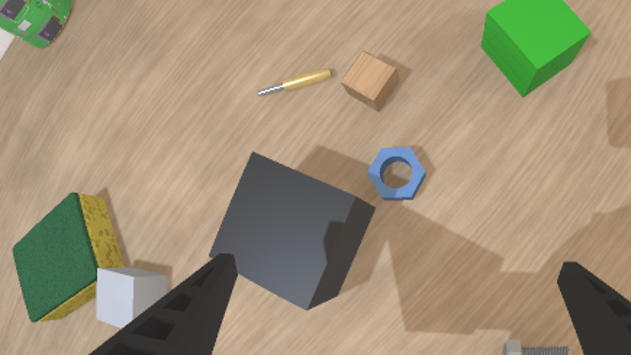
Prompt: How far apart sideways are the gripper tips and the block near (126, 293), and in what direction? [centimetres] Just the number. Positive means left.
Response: +15.1

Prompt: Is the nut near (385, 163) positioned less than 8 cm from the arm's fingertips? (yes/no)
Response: No.

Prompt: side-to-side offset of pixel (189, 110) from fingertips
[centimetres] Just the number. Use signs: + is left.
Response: +13.2

